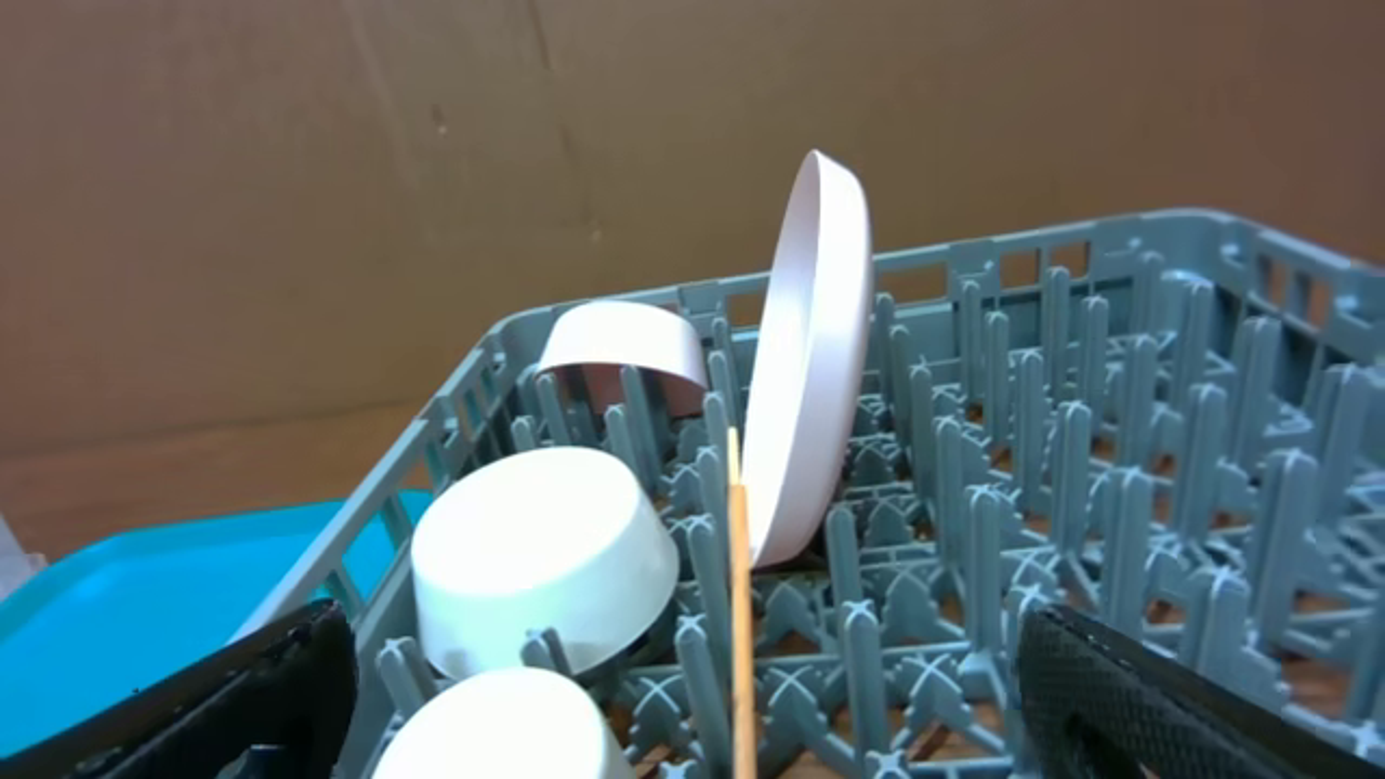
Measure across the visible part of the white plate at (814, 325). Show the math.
Physical size: about 15.2 cm
Edges: (773, 561), (843, 167)
Size in the image = sqrt((843 - 773)^2 + (561 - 167)^2) = 400 px
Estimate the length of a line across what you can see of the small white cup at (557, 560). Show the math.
Physical size: about 10.8 cm
Edges: (414, 568), (676, 554)
Size in the image = sqrt((676 - 414)^2 + (568 - 554)^2) = 262 px
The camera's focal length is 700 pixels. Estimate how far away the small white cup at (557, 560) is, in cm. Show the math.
Depth = focal length * physical size / size in the image = 700 * 10.8 / 262 = 28.9 cm
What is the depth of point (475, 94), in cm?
55.7
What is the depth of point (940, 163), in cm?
54.8
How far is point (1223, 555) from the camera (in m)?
0.304
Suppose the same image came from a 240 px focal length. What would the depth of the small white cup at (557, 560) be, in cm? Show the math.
Depth = focal length * physical size / size in the image = 240 * 10.8 / 262 = 9.9 cm
